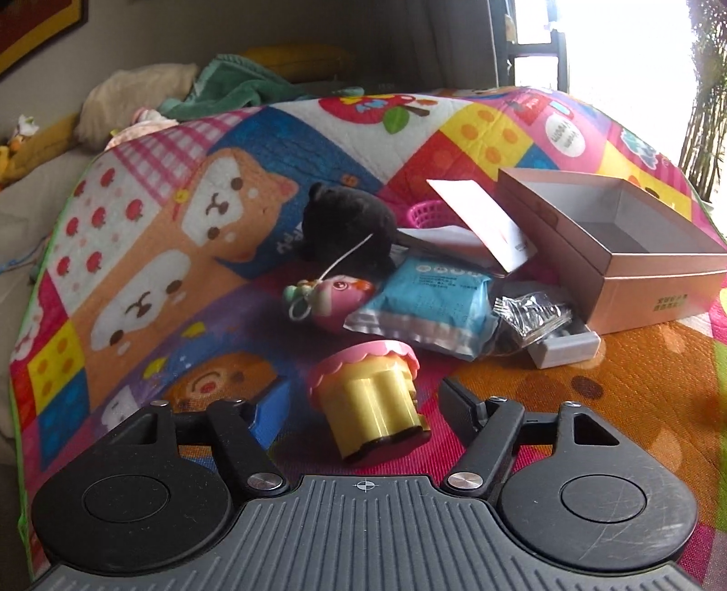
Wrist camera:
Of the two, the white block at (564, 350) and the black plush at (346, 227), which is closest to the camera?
The white block
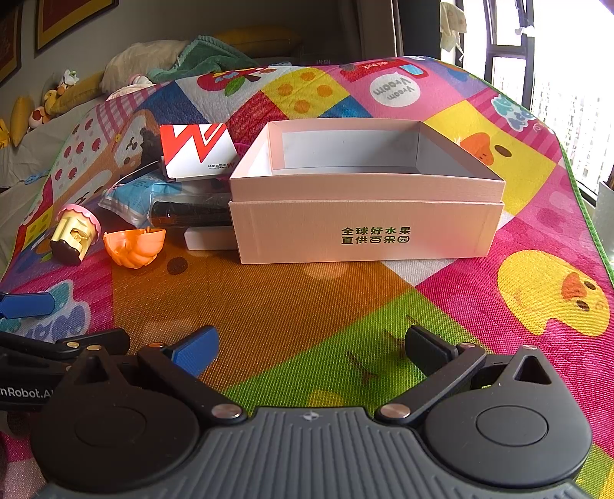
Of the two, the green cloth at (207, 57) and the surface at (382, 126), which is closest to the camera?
The surface at (382, 126)
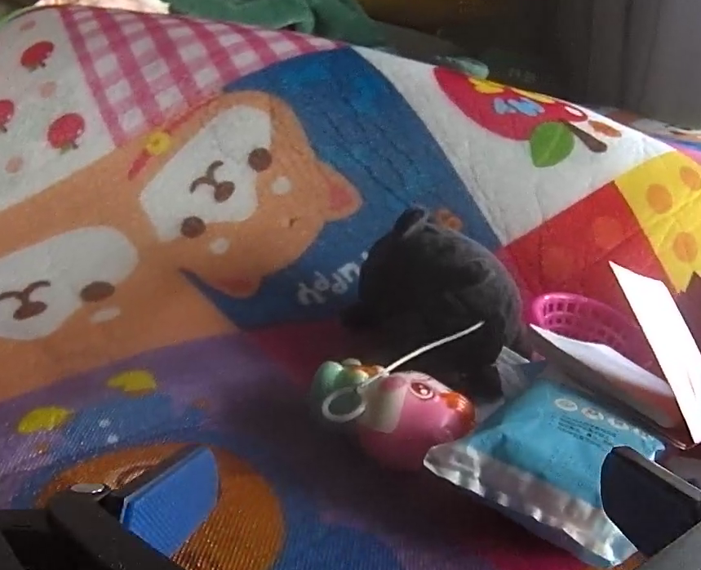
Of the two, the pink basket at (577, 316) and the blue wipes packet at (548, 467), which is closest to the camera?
The blue wipes packet
